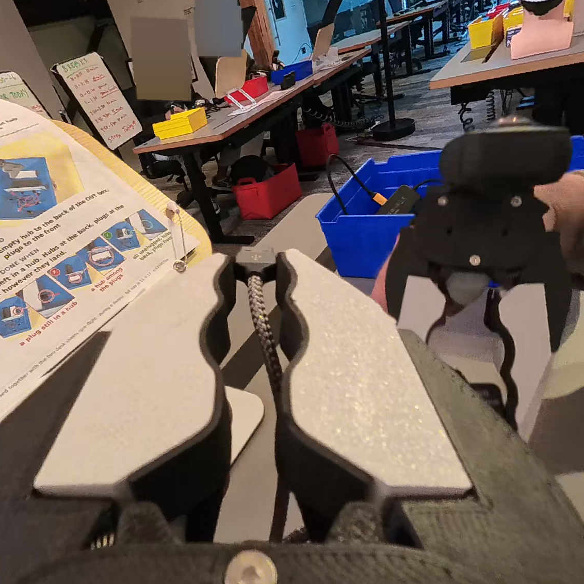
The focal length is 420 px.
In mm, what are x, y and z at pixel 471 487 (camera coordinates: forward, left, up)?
(65, -26, -29)

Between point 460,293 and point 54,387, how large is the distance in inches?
10.28

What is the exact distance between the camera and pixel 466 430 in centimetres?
7.4

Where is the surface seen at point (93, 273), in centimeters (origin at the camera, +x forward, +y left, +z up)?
(32.7, 16.6, 1.6)

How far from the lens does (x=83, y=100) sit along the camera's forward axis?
4.680ft

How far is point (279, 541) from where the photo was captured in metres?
0.261

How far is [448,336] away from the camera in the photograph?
468 millimetres

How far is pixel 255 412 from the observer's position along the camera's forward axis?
0.431m

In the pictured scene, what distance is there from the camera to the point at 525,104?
3.355m

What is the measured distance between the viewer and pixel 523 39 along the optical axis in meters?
1.567

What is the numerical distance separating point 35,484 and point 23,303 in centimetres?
28.1

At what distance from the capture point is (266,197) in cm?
286.8

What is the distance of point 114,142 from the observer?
1.526 m

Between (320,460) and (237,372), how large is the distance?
43.9 cm

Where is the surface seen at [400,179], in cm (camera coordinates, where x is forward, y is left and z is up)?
(69.2, -16.8, 18.2)
